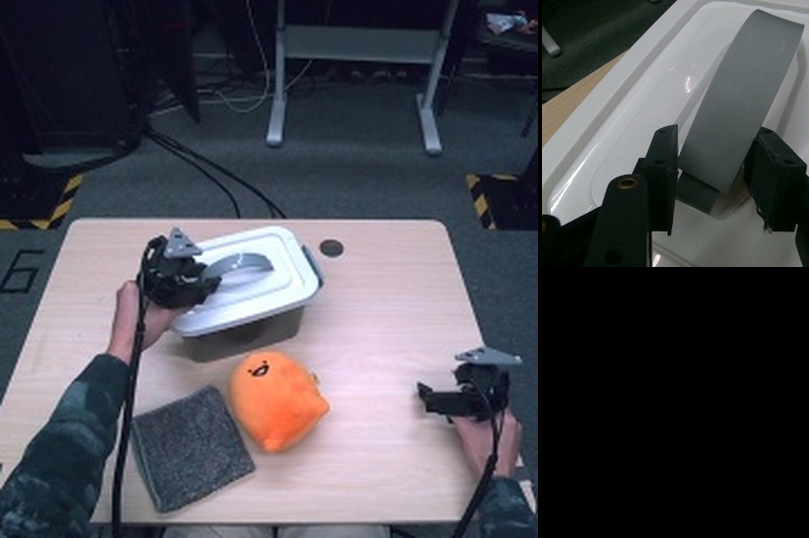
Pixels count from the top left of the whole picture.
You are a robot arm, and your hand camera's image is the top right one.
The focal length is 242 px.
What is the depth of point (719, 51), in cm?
22.1
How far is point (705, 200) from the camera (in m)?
0.104
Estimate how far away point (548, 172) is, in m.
0.171
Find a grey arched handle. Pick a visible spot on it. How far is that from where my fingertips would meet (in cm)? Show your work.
Where the fingertips would meet: at (712, 149), depth ≈ 11.4 cm
Grey arched handle: at (745, 89), depth ≈ 9.5 cm
Forward = object depth − fingertip depth = 9.5 − 11.4 = -1.9 cm
Right of the fingertips ≈ 1.2 cm
Down from the fingertips ≈ -2.5 cm
Straight-line distance = √(forward² + right² + down²) = √((-1.9)² + 1.2² + (-2.5)²) = 3.4 cm
